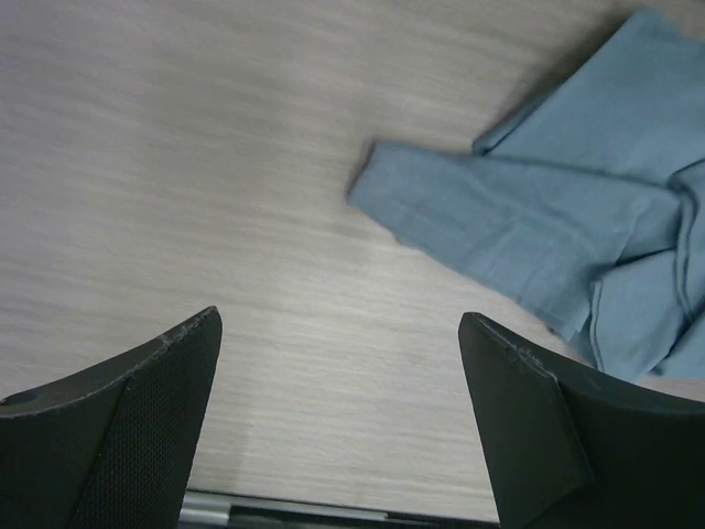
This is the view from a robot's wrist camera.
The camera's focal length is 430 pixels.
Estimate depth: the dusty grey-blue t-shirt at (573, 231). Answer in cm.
33.3 cm.
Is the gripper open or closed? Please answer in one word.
Open
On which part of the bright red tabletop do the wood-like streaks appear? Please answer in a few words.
The tabletop is pale greyish-beige, not red.
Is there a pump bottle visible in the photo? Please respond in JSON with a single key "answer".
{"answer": "no"}
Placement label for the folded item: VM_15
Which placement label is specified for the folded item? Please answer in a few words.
The label is VM_15.
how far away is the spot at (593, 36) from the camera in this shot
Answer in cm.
30.4 cm.
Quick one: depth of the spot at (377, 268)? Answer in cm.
32.3 cm.
